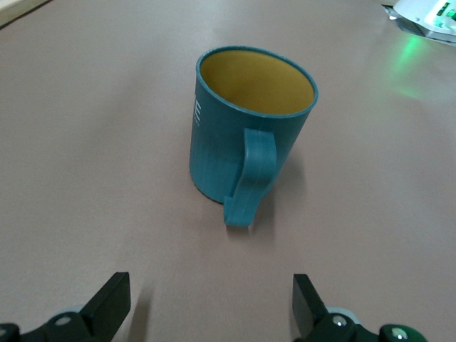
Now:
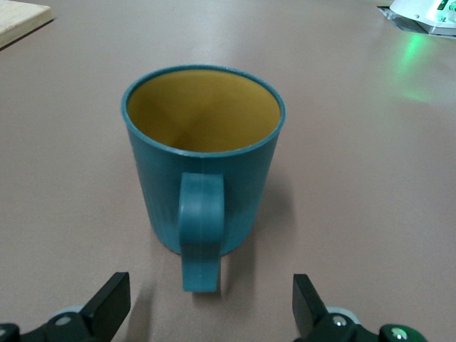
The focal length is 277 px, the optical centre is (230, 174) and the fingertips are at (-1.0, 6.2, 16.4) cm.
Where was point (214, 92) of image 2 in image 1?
[255, 70]
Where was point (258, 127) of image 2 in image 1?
[289, 103]
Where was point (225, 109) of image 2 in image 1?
[261, 86]
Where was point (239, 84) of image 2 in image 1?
[277, 66]
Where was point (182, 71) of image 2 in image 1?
[234, 51]
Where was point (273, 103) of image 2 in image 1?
[306, 84]
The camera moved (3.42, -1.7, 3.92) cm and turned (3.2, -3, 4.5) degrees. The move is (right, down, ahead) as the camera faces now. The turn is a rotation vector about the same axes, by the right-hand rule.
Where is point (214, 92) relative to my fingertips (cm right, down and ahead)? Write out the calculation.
Same point in image 1: (255, 70)
Lens distortion: small
Without the rotation = (255, 70) rotated by (-3.2, 3, -4.5) degrees = (262, 85)
Disparity in x = 262 - 214 = 48 px
Pixels from centre = 262 - 230 = 32 px
Depth = (focal length · move right - pixels from centre · move ahead) / disparity = (277 · 3.42 - 32 · 3.92) / 48 = (947.34 - 125.44) / 48 = 821.9 / 48 = 17.1 cm
Right of the camera = (x - centre x) · depth / focal length = (214 - 230) · 17.1 / 277 = -1.0 cm
Down from the camera = (y - centre y) · depth / focal length = (92 - 174) · 17.1 / 277 = -5.1 cm
From the fingertips = (right, down, depth) - fingertips = (-1.0, -5.1, 17.1) - (-1.0, 6.2, 16.4) = (0.0, -11.3, 0.7) cm
Between the fingers? no
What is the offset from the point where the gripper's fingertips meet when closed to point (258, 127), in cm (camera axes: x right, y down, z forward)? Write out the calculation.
Same point in image 1: (289, 103)
Lens distortion: small
Without the rotation = (289, 103) rotated by (-3.2, 3, -4.5) degrees = (298, 114)
Disparity in x = 298 - 258 = 40 px
Pixels from centre = 298 - 230 = 68 px
Depth = (focal length · move right - pixels from centre · move ahead) / disparity = (277 · 3.42 - 68 · 3.92) / 40 = (947.34 - 266.56) / 40 = 680.78 / 40 = 17.0 cm
Right of the camera = (x - centre x) · depth / focal length = (258 - 230) · 17.0 / 277 = 1.7 cm
Down from the camera = (y - centre y) · depth / focal length = (127 - 174) · 17.0 / 277 = -2.9 cm
From the fingertips = (right, down, depth) - fingertips = (1.7, -2.9, 17.0) - (-1.0, 6.2, 16.4) = (2.7, -9.1, 0.6) cm
Between the fingers? no
